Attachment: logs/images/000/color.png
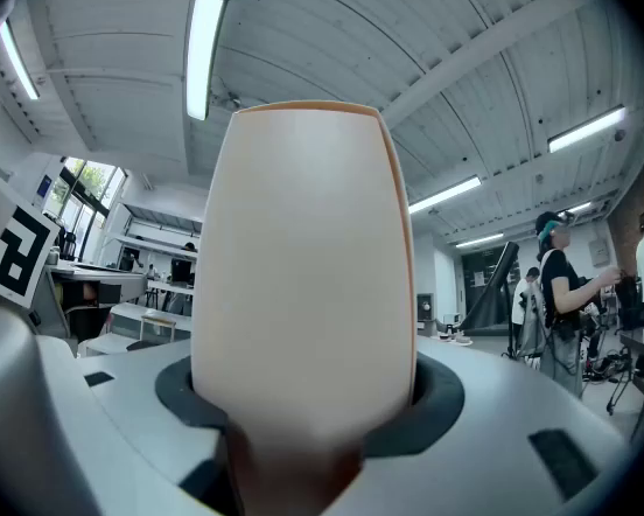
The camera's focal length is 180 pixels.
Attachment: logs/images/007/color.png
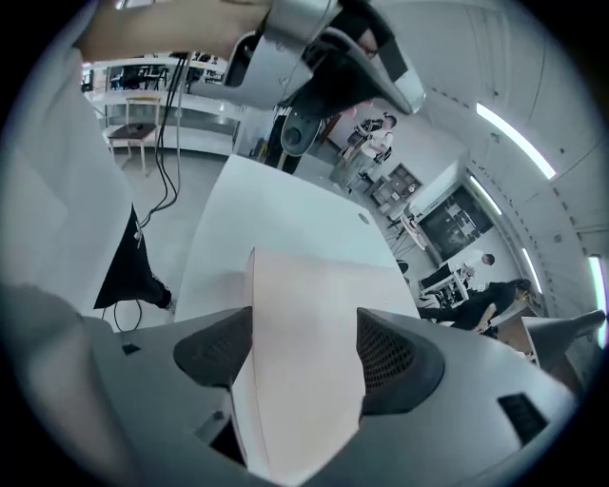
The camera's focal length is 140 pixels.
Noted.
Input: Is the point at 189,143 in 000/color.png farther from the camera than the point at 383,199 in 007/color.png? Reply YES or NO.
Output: NO.
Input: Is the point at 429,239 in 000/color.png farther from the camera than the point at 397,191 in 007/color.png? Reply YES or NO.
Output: YES.
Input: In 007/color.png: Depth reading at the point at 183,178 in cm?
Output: 108 centimeters.
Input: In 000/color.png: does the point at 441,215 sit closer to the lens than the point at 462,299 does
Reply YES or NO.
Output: YES.
